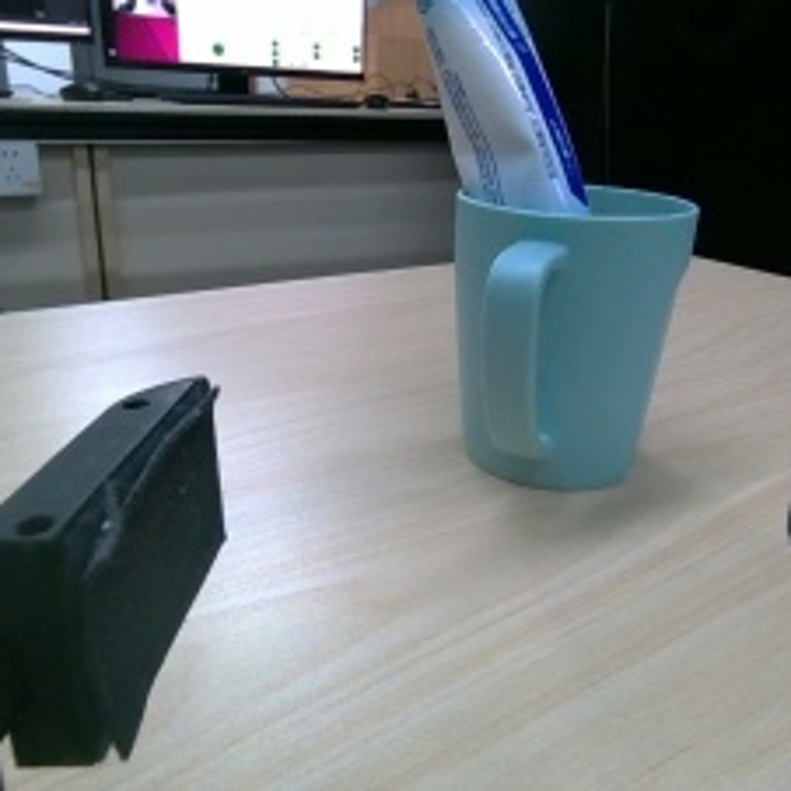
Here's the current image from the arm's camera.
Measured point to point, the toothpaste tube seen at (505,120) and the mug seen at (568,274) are 6 centimeters apart.
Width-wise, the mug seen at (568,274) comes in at 7 centimeters.
